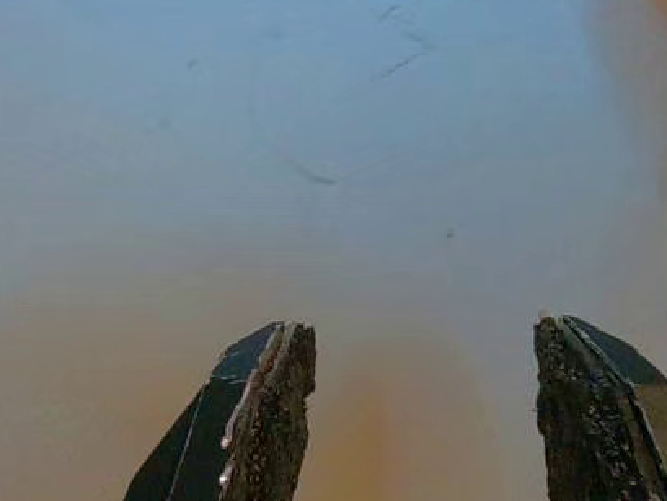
Prompt: Let me know the depth of pixel column 300, row 8. Give it in cm.
Response: About 17.1 cm

Prompt: Need depth of pixel column 260, row 180 from the camera. Give it in cm.
Response: About 17.7 cm

Prompt: How far is pixel column 444, row 36 from pixel column 375, row 142, in cm?
Response: About 3.2 cm

